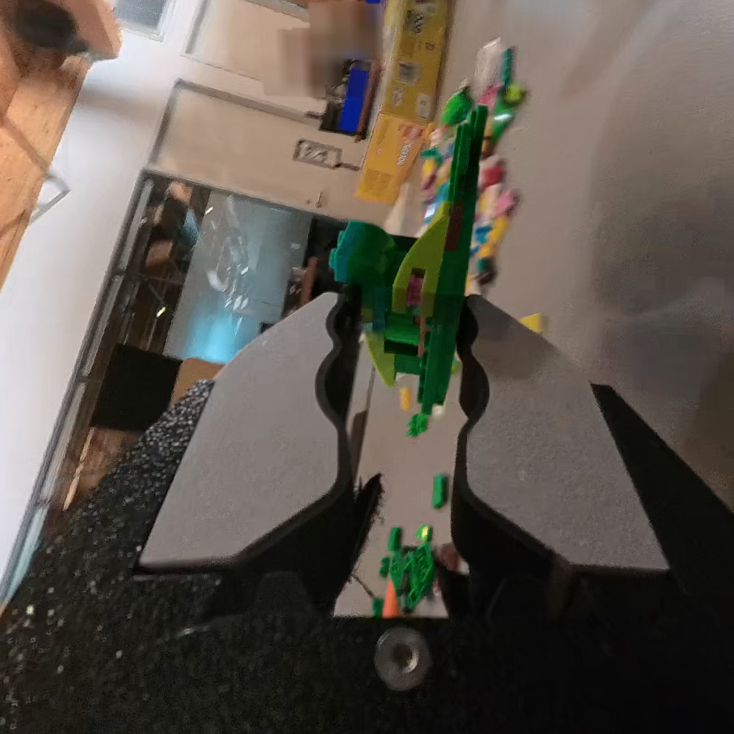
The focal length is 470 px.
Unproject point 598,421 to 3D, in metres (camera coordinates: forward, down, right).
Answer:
(0.083, 0.009, 0.043)

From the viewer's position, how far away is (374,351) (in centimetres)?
13.6

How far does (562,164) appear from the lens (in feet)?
0.64

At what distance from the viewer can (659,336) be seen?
4.86 inches

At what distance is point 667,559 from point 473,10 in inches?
20.71

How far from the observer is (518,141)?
0.25m

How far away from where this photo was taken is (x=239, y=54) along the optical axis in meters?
4.40

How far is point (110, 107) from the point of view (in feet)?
13.39

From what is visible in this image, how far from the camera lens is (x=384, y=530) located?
0.38 meters

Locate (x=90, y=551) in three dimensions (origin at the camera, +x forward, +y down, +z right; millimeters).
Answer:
(68, 24, -37)

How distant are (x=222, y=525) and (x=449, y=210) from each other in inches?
3.69

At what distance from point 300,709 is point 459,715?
15 mm

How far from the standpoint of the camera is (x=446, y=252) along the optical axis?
11.2 centimetres

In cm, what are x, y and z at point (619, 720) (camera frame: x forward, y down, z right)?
(4.6, 3.4, 2.5)

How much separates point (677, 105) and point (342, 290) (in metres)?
0.12

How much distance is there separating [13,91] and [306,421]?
5202mm

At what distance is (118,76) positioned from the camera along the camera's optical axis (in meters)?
4.12
